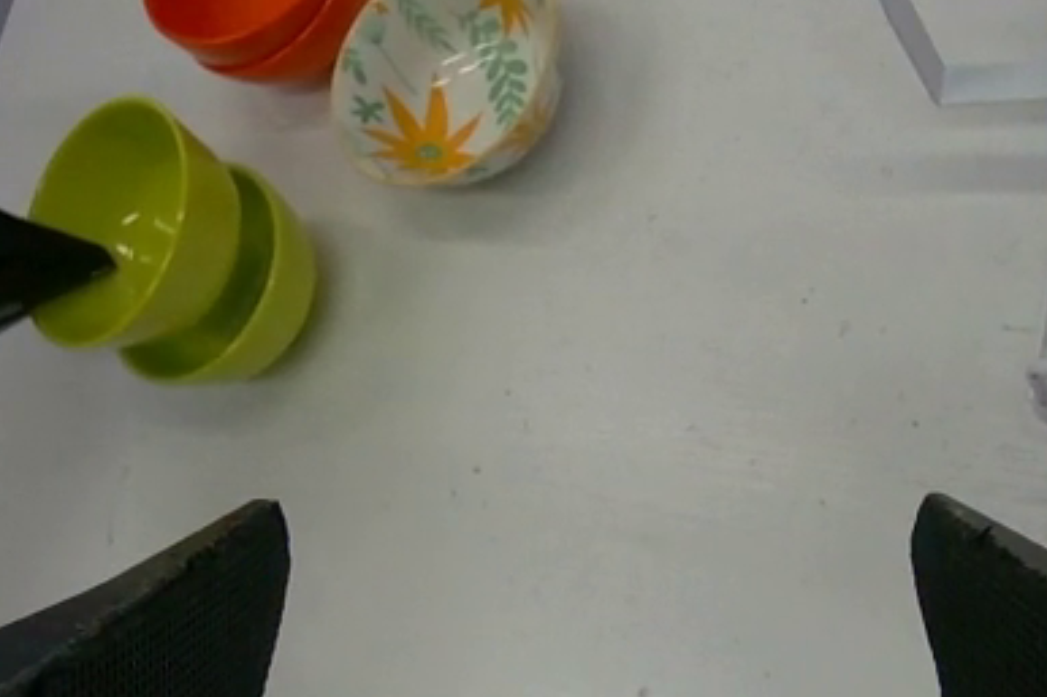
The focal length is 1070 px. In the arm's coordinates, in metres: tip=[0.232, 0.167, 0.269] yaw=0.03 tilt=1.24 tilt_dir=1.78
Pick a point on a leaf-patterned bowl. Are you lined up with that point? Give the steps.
Leaf-patterned bowl: at (446, 71)
Spot straight below the gripper: (953, 636)
Error right in the image ≈ -0.208 m
Error up in the image ≈ 0.274 m
Image right, in the arm's axes = (cos(yaw), sin(yaw)) = (cos(0.03), sin(0.03)) = (1.000, 0.030)
Image up, in the arm's axes = (-sin(yaw), cos(yaw)) = (-0.030, 1.000)
Move = error right * image right + error up * image up = -0.208 * (1.000, 0.030) + 0.274 * (-0.030, 1.000) = (-0.216, 0.268) m
New position = tip + move = (0.232, 0.167) + (-0.216, 0.268) = (0.016, 0.435) m
Distance to move = sqrt((-0.216)^2 + 0.268^2) = 0.344 m
Lined up (within 0.02 m)? 0.344 >= 0.02, so no
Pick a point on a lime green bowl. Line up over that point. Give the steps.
Lime green bowl: at (134, 183)
Spot straight below the gripper: (953, 636)
Error right in the image ≈ -0.337 m
Error up in the image ≈ 0.215 m
Image right, in the arm's axes = (cos(yaw), sin(yaw)) = (cos(0.03), sin(0.03)) = (1.000, 0.030)
Image up, in the arm's axes = (-sin(yaw), cos(yaw)) = (-0.030, 1.000)
Move = error right * image right + error up * image up = -0.337 * (1.000, 0.030) + 0.215 * (-0.030, 1.000) = (-0.343, 0.205) m
New position = tip + move = (0.232, 0.167) + (-0.343, 0.205) = (-0.111, 0.372) m
Distance to move = sqrt((-0.343)^2 + 0.205^2) = 0.400 m
Lined up before the move (within 0.02 m)? 0.400 >= 0.02, so no
